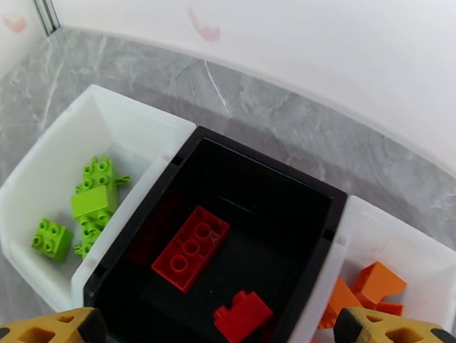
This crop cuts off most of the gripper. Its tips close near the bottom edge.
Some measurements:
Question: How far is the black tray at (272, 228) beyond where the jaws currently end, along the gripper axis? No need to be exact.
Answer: about 0.15 metres

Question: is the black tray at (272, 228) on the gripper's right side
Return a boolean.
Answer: true

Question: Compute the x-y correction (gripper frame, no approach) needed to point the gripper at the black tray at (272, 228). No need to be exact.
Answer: 0.05 metres to the right, 0.06 metres down

